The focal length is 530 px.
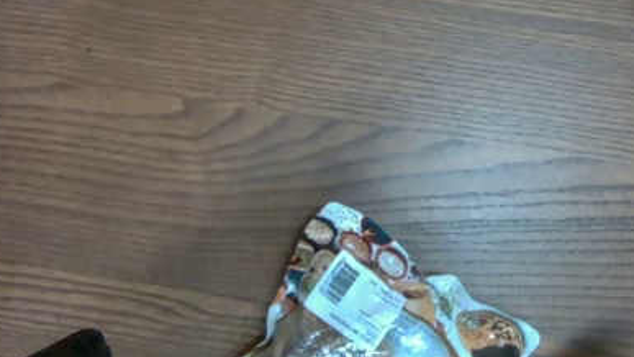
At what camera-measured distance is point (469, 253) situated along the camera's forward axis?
1.105 ft

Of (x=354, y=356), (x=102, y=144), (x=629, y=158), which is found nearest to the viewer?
(x=354, y=356)

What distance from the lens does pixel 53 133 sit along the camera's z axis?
376 millimetres

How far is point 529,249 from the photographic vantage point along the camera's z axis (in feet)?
1.09

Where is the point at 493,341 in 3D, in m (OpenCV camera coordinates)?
(0.106, 0.098, 0.308)

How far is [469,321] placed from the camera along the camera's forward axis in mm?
311

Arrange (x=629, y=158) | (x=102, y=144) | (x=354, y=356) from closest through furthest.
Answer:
(x=354, y=356) < (x=629, y=158) < (x=102, y=144)

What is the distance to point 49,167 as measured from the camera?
37.4 centimetres

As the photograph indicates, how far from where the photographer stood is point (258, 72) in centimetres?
36.3

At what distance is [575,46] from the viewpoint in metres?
0.34

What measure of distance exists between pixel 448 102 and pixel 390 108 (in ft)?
0.13

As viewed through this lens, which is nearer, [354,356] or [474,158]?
[354,356]

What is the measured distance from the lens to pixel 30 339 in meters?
0.37

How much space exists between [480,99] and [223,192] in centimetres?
18.1

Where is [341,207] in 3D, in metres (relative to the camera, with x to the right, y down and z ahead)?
(0.017, 0.018, 0.340)

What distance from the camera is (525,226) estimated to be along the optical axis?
334mm

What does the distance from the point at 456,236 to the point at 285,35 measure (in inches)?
6.92

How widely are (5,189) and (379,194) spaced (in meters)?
0.25

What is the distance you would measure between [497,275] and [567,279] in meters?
0.05

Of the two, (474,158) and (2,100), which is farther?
(2,100)

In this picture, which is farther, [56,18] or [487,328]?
[56,18]

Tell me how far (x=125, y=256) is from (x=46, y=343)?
0.07 meters

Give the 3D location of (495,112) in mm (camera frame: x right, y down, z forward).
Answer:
(119, -44, 342)
